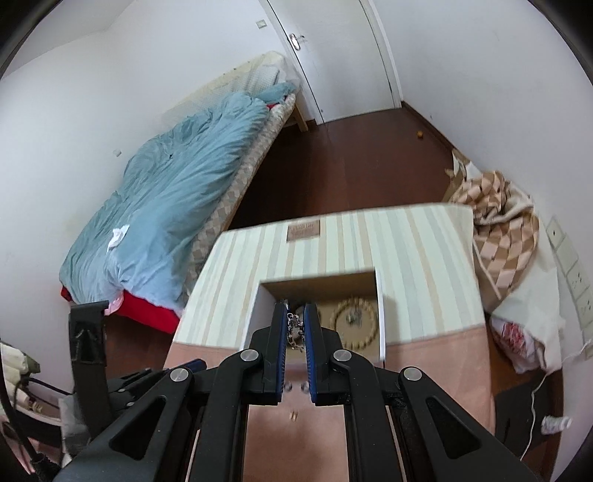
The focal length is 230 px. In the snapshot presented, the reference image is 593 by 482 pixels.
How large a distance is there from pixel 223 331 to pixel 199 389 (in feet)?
1.192

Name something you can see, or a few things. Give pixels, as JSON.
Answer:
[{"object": "silver chain", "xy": [294, 329]}]

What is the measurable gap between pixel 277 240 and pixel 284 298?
0.546 ft

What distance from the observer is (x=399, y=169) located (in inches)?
47.72

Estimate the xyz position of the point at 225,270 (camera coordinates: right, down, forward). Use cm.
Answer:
(-15.6, 4.0, 50.2)

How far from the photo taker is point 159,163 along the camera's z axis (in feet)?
4.983

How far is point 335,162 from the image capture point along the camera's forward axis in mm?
1504

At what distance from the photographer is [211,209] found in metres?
0.673

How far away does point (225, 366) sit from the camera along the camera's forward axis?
68 mm

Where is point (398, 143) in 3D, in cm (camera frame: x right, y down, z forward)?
(74.2, -78.3, 139.5)

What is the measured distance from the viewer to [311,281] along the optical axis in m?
0.322

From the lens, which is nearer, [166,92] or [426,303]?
[426,303]

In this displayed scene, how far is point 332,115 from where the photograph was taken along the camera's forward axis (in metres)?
2.045

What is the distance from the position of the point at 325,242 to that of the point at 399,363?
0.263 meters

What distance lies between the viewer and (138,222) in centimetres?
52.7

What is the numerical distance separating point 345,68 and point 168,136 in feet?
5.886

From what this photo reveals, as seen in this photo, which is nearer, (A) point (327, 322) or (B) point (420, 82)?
(A) point (327, 322)

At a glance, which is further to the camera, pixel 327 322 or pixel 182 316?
pixel 182 316
